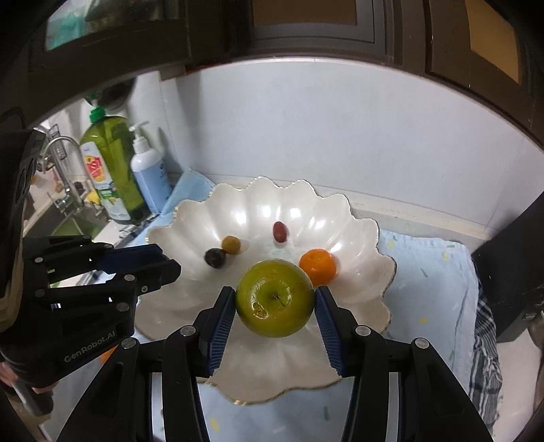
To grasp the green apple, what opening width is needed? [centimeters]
Close to 4.4 cm.

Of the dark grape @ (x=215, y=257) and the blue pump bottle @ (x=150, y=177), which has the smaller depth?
It looks like the dark grape is nearer.

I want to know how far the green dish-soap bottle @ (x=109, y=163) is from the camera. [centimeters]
I'd estimate 26.3 cm.

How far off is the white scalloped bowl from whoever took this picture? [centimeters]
Maybe 23.8 cm.

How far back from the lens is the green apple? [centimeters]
I'd say 10.4 cm.

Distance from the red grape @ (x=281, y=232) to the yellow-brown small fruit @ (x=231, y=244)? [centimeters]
About 7.1 cm apart.

